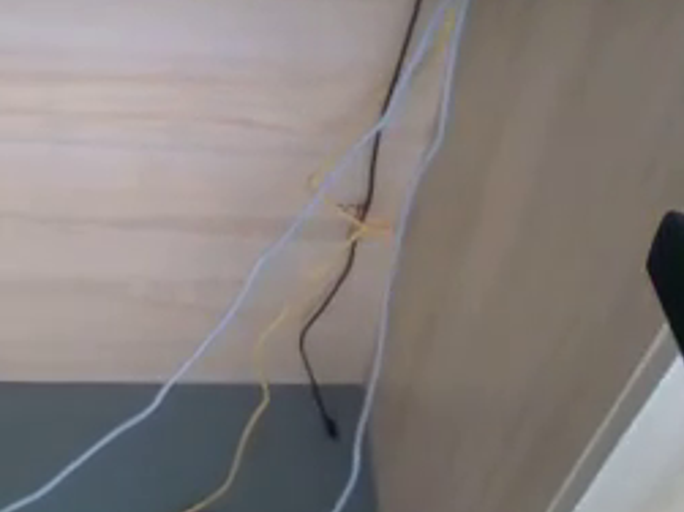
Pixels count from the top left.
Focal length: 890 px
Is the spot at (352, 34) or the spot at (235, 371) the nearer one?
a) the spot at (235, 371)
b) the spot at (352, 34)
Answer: b
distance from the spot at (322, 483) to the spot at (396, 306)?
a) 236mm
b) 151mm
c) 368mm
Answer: a
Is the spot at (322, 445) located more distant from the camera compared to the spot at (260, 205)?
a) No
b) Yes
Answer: b
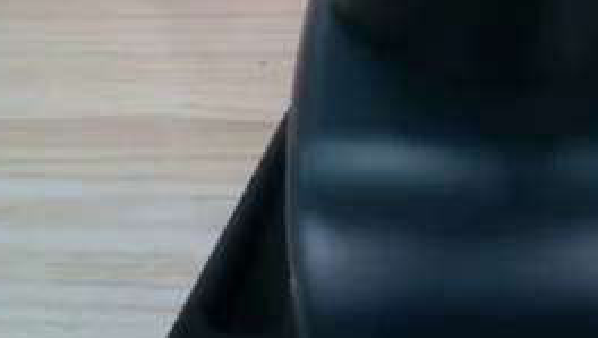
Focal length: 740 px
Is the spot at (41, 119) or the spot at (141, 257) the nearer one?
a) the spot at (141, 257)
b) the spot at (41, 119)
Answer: a
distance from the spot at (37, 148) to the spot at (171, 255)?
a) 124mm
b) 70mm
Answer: b
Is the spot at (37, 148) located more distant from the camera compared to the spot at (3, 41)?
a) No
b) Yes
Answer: a
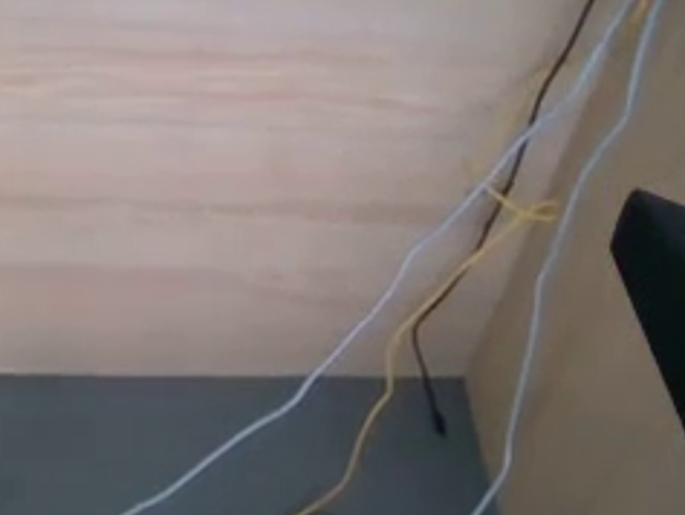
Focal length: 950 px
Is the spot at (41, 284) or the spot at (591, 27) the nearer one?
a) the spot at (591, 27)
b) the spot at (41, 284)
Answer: a
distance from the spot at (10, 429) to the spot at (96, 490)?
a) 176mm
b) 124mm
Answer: b
